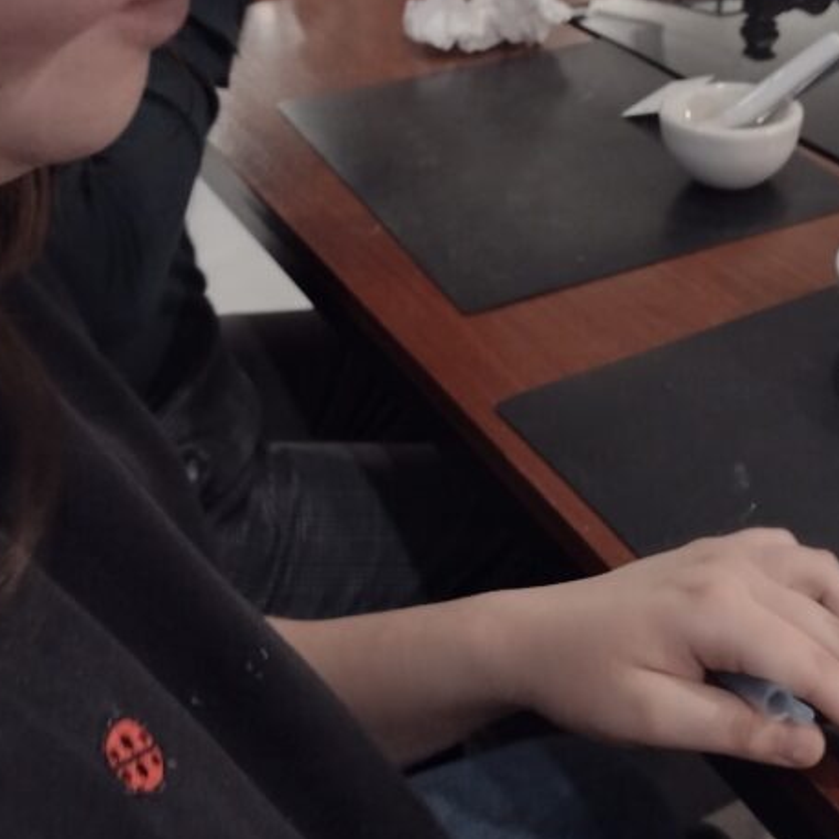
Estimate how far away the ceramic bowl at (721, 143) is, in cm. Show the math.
Edge pixels: (658, 124), (803, 124)
Real size ≈ 9.8 cm
Size in pixels = 803 - 658 = 145 px
Focal length ≈ 1460 px
Distance from the camera = focal length * real size / size in pixels = 1460 * 9.8 / 145 = 98.7 cm
